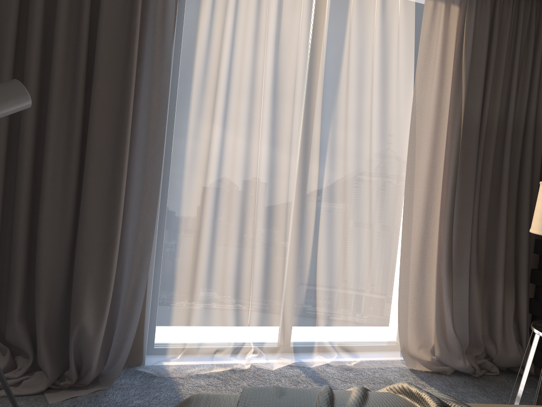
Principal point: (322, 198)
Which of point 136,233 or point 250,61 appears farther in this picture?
point 250,61

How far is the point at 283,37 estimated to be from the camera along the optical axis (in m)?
2.61

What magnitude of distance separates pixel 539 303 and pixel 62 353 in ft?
9.18

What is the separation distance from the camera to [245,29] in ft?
8.43

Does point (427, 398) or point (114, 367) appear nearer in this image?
point (427, 398)

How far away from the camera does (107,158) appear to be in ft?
7.55

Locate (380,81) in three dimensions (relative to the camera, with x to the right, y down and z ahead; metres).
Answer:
(0.36, -0.72, 2.88)

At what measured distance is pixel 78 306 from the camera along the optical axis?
2201 millimetres

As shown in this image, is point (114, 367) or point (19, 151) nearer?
point (19, 151)

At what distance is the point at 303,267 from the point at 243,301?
0.40 metres

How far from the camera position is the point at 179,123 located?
8.24 ft

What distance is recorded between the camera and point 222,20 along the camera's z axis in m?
2.51

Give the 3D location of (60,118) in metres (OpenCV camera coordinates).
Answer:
(-1.27, -0.39, 2.25)

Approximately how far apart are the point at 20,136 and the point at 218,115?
3.12 ft

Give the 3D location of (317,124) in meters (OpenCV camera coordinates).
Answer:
(-0.02, -0.43, 2.70)

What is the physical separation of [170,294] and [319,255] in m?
0.89

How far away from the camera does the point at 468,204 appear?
300 centimetres

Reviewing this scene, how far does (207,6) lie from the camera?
2.53 m

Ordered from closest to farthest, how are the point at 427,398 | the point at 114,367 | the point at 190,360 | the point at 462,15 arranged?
the point at 427,398
the point at 114,367
the point at 190,360
the point at 462,15

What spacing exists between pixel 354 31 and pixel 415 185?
102 cm

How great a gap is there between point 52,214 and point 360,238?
167cm

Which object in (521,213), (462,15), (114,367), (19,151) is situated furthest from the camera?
(521,213)

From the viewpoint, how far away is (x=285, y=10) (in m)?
2.60
